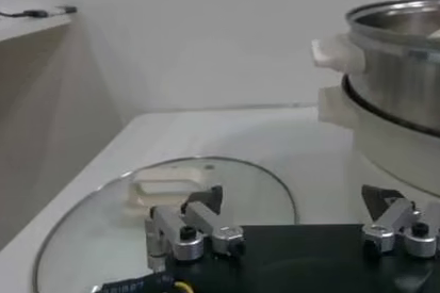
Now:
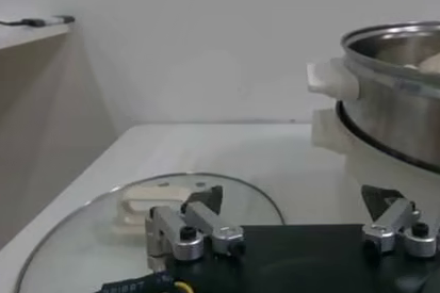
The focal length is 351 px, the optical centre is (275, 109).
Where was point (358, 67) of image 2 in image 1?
[364, 40]
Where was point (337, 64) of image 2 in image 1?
[342, 39]
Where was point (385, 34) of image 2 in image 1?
[389, 10]
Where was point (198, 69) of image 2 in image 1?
[202, 56]
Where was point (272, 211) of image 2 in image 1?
[281, 191]
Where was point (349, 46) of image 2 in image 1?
[355, 20]
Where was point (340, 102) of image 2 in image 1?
[346, 77]
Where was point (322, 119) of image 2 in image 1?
[328, 97]
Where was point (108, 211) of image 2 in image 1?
[119, 194]
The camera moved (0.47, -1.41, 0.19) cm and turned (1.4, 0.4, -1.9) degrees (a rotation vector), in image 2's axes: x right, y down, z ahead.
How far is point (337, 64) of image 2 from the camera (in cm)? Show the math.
Same point in image 1: (342, 39)
Lens distortion: small
Corrected for the turn = (342, 39) rotated by (-1.4, -0.4, 1.9) degrees = (341, 50)
Disparity in y = 50 − 64 = -14 px
Pixels from centre = 50 − 109 = -59 px
Depth = (focal length × move down − pixels from centre × move ahead) / disparity = (351 × (-1.41) − (-59) × 0.19) / (-14) = (-494.91 − (-11.21)) / (-14) = -483.7 / (-14) = 34.5 cm
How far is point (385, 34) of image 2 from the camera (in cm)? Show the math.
Same point in image 1: (389, 10)
Lens distortion: small
Corrected for the turn = (389, 10) rotated by (-1.4, -0.4, 1.9) degrees = (389, 23)
Disparity in y = 23 − 34 = -11 px
Pixels from centre = 23 − 109 = -86 px
Depth = (focal length × move down − pixels from centre × move ahead) / disparity = (351 × (-1.41) − (-86) × 0.19) / (-11) = (-494.91 − (-16.34)) / (-11) = -478.57 / (-11) = 43.5 cm
